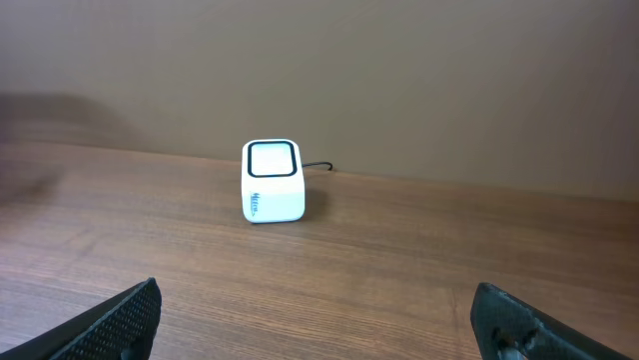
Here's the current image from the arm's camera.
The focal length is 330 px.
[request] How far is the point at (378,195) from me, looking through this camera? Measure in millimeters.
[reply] I'd say 562 millimeters.
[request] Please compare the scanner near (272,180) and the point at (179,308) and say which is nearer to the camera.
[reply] It looks like the point at (179,308) is nearer.
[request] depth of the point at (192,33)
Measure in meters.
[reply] 0.592 meters, roughly.
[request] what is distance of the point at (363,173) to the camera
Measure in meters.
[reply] Around 0.646 meters.
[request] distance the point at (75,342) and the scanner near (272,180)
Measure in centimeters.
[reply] It's about 40.4 centimeters.
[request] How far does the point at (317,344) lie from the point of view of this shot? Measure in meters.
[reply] It's 0.296 meters away.
